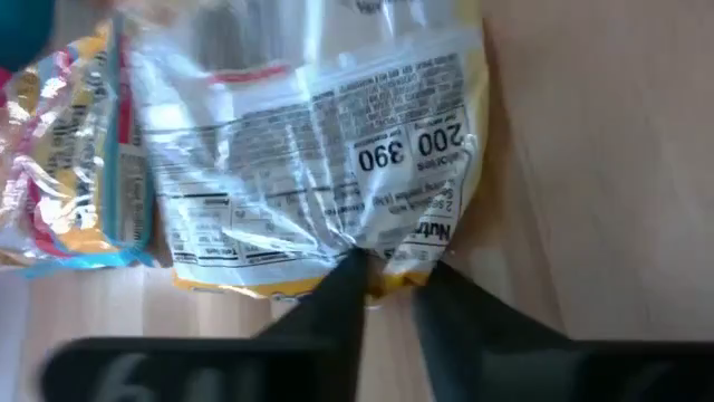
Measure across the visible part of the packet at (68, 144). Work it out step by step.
Real span ≈ 12.4 cm
Edges: (58, 51), (81, 267)
Span in the image = sqrt((81 - 58)^2 + (267 - 51)^2) = 217 px
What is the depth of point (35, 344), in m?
0.226
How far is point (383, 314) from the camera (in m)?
0.113
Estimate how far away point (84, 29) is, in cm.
26.1
